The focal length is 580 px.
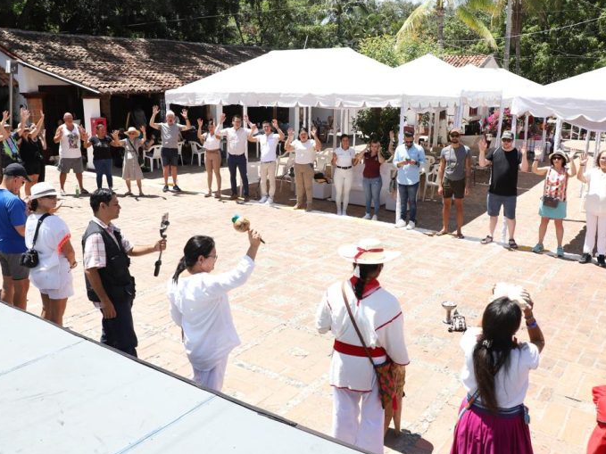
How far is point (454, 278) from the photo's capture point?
7318 millimetres

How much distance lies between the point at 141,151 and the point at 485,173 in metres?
9.22

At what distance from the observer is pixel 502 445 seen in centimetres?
274

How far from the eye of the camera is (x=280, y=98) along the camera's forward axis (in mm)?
11337

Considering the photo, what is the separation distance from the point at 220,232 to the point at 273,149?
2.61 m

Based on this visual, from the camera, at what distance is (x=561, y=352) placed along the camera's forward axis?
5326 mm

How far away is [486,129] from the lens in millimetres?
21062

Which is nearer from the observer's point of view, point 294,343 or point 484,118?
point 294,343

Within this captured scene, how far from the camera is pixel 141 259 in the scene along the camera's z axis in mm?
8130

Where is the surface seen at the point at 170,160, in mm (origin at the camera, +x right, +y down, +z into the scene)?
(-2959, -1492, 12846)

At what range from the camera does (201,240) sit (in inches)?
133

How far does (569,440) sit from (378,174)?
668cm

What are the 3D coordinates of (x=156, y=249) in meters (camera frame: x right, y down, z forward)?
(-1.11, 0.17, 4.38)

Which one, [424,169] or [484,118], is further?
[484,118]

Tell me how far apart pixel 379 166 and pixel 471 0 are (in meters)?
20.3

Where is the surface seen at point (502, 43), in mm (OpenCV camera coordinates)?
(11879, -10974, 34027)

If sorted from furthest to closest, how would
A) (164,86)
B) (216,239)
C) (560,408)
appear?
(164,86) > (216,239) > (560,408)

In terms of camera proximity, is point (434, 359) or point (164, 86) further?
point (164, 86)

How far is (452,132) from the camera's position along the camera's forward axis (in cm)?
890

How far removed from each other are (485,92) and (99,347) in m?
11.5

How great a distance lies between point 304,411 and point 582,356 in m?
2.70

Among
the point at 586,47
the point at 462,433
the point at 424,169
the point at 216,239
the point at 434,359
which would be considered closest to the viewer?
the point at 462,433

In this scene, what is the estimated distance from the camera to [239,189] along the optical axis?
13.7 metres
